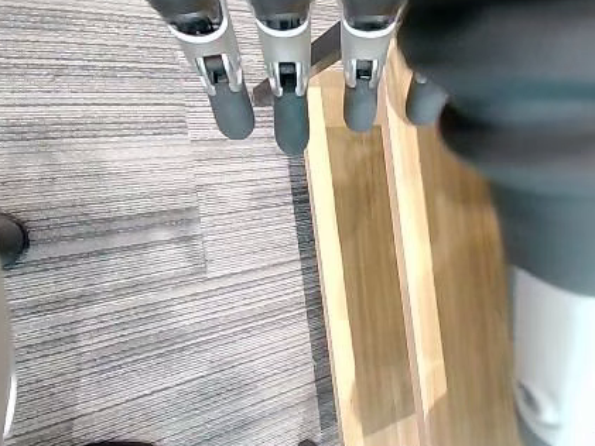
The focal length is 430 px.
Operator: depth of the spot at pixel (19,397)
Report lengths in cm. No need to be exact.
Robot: Around 51 centimetres
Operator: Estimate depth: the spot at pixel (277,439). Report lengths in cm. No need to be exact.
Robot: Around 64 centimetres
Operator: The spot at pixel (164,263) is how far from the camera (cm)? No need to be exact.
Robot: Around 56 centimetres
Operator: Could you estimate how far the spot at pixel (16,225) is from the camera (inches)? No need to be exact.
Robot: Around 19 inches
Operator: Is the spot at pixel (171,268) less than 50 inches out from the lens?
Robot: Yes
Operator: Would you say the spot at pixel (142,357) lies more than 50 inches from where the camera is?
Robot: No
